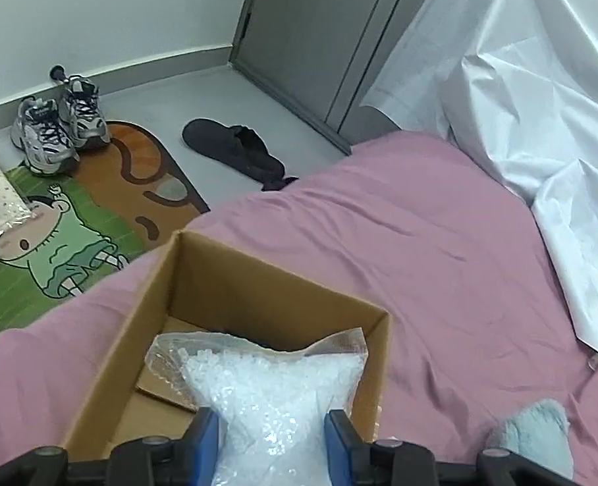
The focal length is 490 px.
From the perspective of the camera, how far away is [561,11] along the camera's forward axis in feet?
2.164

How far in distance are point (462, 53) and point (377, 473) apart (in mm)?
729

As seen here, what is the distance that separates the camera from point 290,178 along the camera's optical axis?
1227 millimetres

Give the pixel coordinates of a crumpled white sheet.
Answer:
[563,115]

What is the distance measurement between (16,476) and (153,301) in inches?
8.84

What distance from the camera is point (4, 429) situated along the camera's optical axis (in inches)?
10.31

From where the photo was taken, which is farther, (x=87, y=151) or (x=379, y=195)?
(x=87, y=151)

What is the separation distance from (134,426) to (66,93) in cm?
103.4

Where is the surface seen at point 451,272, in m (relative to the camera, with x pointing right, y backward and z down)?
(0.160, -0.498, 0.029)

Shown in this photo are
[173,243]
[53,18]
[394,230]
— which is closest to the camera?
[173,243]

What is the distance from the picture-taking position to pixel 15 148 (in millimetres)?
1051

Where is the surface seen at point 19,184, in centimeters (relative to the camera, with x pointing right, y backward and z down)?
(-62.2, -97.2, -14.8)

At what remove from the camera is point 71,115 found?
1055mm

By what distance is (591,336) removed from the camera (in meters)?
0.481

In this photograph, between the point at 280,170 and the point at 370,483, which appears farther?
the point at 280,170

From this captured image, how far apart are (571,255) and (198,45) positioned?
1.293m

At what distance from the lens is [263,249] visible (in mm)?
439

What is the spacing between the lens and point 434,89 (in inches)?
30.46
